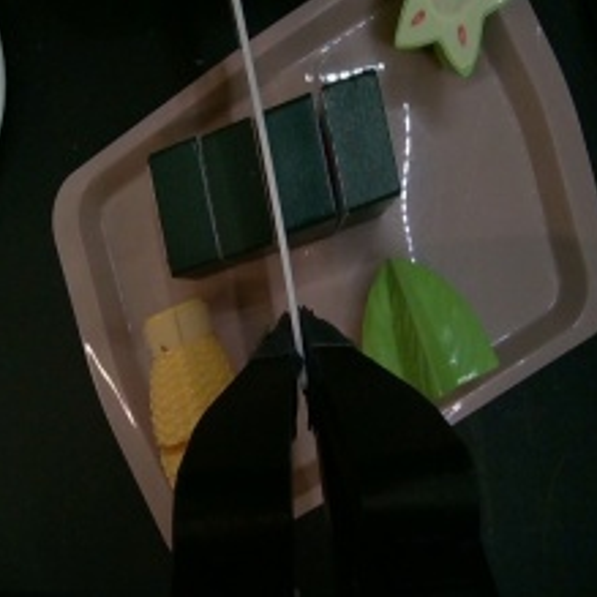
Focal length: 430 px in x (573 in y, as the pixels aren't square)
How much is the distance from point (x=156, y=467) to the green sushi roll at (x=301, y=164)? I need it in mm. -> approx. 120 millimetres
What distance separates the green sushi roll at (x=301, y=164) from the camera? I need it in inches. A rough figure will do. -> approx. 6 inches
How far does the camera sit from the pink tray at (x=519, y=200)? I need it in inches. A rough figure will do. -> approx. 7 inches
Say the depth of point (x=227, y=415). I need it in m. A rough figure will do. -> approx. 0.09 metres
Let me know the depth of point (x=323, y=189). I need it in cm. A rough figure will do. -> approx. 15 centimetres
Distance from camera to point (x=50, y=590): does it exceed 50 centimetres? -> no
